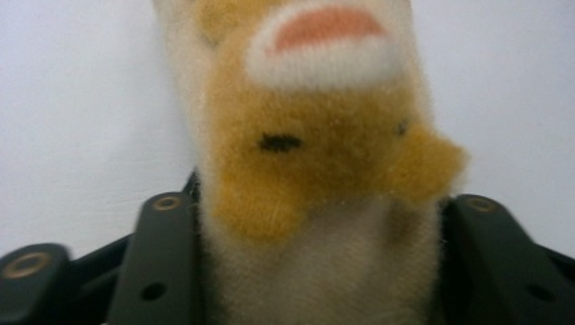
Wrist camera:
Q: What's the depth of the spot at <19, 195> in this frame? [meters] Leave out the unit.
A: 0.109
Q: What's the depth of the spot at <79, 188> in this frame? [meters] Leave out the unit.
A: 0.110
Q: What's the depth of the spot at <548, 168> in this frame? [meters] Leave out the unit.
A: 0.115
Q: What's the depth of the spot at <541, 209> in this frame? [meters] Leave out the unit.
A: 0.112
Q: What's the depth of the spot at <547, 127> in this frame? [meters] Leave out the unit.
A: 0.119
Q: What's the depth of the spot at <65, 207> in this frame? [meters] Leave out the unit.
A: 0.108
